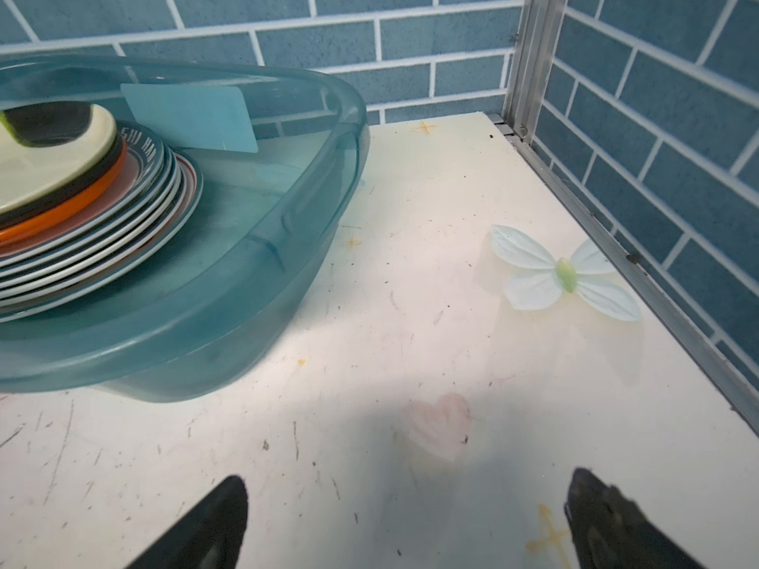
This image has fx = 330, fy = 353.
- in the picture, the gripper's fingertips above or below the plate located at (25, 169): below
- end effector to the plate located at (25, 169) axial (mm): 165
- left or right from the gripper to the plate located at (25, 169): left
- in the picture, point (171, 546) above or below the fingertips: below
